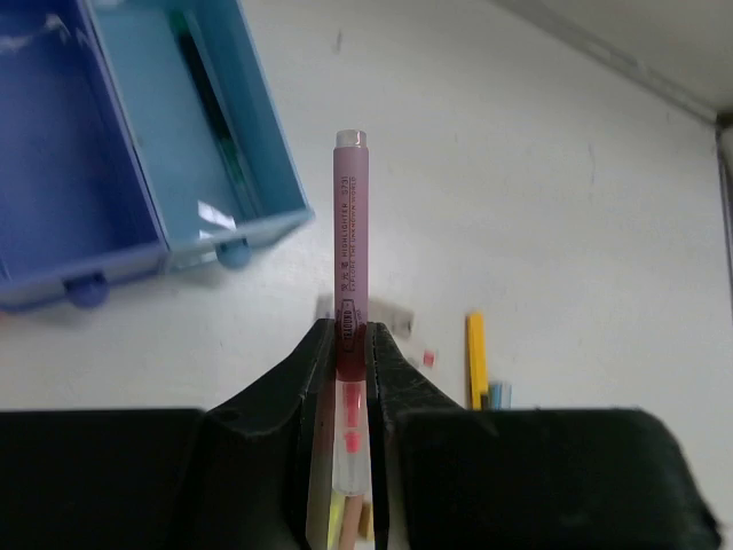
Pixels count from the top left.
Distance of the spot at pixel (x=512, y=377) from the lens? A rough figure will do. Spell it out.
Three hundred seventy-five millimetres

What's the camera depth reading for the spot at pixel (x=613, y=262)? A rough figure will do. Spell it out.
Four hundred sixty-one millimetres

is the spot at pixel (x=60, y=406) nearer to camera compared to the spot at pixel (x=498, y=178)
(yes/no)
Yes

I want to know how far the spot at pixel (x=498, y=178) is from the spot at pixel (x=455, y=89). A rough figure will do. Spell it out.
Eighty-seven millimetres

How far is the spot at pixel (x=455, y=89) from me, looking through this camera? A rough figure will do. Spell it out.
Three hundred ninety-six millimetres

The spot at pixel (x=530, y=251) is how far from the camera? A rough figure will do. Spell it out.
Four hundred eight millimetres

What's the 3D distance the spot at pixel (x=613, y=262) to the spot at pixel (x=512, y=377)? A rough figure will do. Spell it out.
One hundred eighty-seven millimetres

